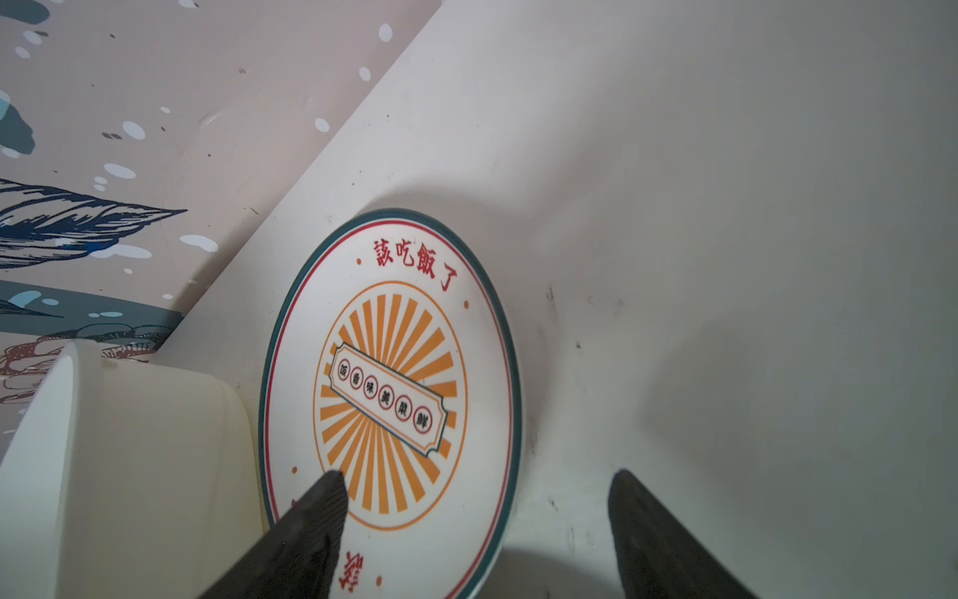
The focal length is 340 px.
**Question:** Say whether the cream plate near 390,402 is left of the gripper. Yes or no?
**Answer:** yes

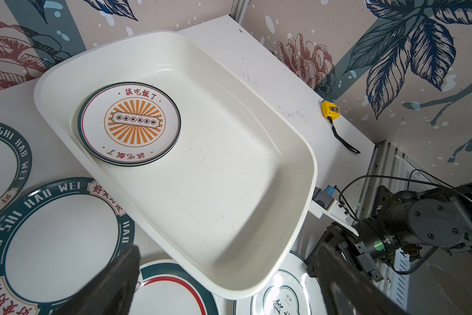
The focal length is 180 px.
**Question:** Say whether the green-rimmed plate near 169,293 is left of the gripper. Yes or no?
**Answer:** yes

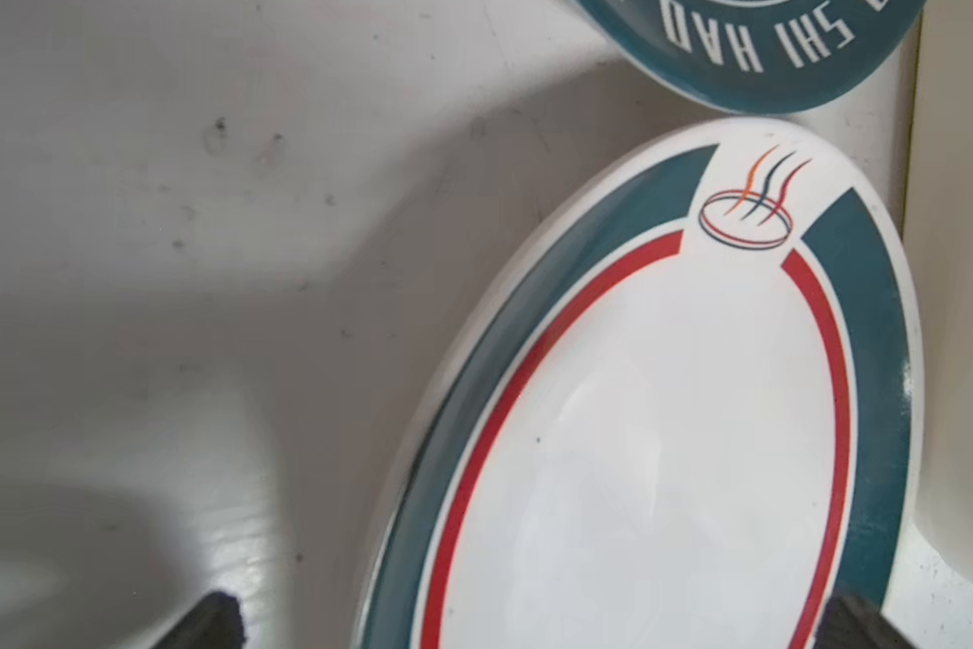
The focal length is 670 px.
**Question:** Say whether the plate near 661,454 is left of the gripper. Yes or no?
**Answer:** no

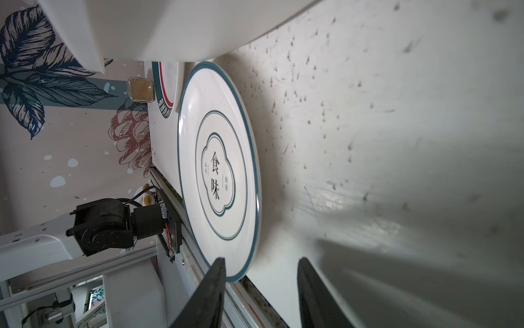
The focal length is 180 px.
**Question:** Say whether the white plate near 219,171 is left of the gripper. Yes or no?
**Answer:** yes

